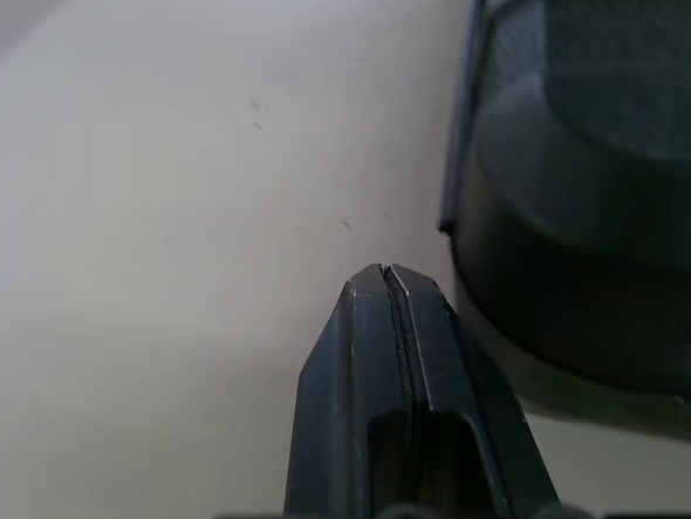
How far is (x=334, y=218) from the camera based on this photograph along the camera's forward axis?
0.119m

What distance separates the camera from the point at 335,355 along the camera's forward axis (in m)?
0.068

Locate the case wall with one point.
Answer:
[606,207]

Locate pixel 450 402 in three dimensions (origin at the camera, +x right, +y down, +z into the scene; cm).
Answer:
(1.4, 1.9, 6.2)

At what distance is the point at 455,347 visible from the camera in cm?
6.9

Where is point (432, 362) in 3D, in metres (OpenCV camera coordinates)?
(0.012, 0.015, 0.066)

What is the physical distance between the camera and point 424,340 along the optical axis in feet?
0.224

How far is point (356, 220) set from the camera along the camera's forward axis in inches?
4.60

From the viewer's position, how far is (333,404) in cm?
6.1

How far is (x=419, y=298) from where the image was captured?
7.6 centimetres

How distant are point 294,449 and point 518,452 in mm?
29

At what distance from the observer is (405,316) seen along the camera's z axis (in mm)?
72
